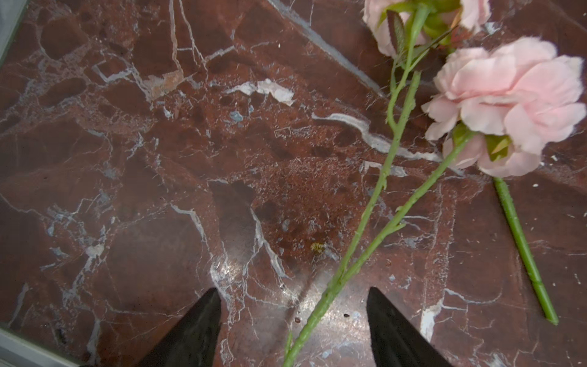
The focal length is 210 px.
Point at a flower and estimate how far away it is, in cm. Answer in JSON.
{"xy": [512, 90], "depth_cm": 11.4}
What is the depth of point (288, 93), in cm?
16.7
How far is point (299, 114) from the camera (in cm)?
16.6
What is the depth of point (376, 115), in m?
0.165
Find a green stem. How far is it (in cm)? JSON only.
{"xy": [506, 199], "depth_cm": 15.6}
